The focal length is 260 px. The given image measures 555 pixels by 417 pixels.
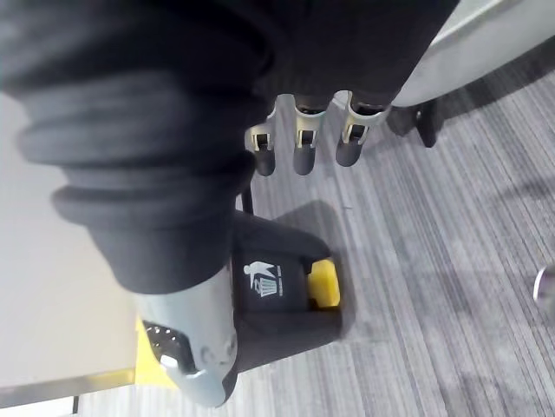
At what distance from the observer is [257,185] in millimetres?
1136

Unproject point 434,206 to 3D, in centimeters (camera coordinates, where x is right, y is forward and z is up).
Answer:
(38.1, 60.6, 2.3)

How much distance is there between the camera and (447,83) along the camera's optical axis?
0.416 metres

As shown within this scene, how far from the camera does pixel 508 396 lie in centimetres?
44.9

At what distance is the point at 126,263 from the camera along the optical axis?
0.158 ft

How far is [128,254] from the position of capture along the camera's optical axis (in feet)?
0.155

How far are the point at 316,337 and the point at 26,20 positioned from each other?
0.642 metres

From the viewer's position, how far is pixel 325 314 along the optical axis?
635 millimetres

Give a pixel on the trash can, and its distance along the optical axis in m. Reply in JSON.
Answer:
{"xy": [282, 291], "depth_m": 0.553}

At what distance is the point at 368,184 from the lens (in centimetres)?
74.0

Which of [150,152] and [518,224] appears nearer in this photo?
[150,152]

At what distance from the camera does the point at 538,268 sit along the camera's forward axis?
0.458 meters

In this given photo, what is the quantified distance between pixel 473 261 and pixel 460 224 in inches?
3.21

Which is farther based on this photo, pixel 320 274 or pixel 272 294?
pixel 320 274

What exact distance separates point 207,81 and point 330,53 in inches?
1.42

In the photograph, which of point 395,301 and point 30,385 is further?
point 395,301

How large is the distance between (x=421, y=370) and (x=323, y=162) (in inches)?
24.38

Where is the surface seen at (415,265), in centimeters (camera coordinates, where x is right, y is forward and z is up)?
(34.0, 60.8, -11.4)
